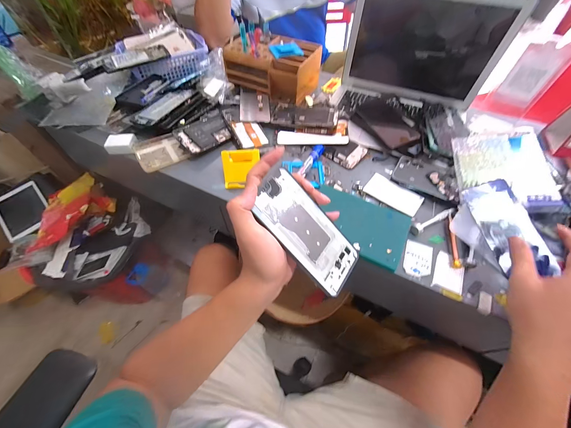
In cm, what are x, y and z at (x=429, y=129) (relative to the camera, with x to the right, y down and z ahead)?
(30.4, -17.8, 51.0)

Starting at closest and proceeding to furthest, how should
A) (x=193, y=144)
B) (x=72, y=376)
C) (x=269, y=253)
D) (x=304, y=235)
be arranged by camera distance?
(x=269, y=253), (x=304, y=235), (x=72, y=376), (x=193, y=144)

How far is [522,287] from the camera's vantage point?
11.49 inches

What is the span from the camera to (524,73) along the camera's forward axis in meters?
0.471

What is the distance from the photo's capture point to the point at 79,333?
998 millimetres

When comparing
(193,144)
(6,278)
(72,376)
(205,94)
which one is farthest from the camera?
(6,278)

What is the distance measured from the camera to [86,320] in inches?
40.20

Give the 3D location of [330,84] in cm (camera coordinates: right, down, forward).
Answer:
(12.6, -36.5, 68.2)

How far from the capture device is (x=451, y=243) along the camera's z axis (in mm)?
394

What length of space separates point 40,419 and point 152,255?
597mm

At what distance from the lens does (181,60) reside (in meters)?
0.658

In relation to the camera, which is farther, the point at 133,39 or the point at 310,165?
the point at 133,39

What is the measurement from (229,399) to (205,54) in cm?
82.6

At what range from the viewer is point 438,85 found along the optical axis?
0.645 metres

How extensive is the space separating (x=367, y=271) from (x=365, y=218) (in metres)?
0.320

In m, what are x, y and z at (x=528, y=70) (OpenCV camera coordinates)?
(0.468, -0.277, 0.465)

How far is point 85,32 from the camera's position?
73.1 centimetres

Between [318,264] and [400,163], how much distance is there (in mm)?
315

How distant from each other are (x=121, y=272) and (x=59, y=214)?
29.5 centimetres

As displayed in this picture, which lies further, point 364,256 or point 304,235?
point 364,256

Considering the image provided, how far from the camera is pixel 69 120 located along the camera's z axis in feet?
1.764

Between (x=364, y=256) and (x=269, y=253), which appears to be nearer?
(x=269, y=253)

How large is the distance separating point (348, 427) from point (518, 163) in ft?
1.866
